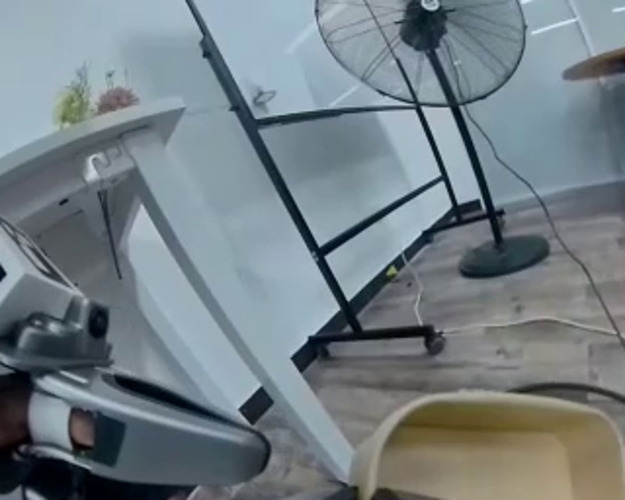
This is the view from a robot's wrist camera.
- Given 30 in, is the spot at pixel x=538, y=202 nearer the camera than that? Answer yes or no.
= No
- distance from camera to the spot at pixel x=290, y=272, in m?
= 1.233
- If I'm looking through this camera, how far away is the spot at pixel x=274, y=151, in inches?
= 52.7
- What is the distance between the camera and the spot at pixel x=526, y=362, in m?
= 0.549
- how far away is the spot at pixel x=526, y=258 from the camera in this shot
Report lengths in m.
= 0.999
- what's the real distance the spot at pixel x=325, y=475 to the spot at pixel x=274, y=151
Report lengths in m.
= 1.241
